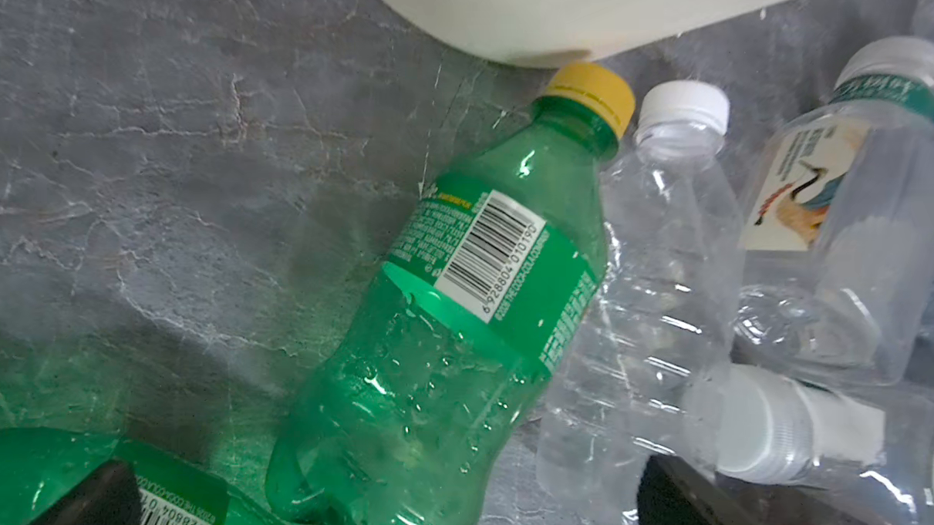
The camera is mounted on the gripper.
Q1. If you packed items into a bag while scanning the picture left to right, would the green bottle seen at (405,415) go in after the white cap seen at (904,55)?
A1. no

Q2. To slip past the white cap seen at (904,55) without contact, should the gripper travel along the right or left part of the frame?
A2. left

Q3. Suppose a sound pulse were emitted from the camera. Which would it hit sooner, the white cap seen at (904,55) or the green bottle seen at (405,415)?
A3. the green bottle

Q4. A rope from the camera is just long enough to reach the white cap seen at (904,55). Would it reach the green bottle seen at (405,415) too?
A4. yes

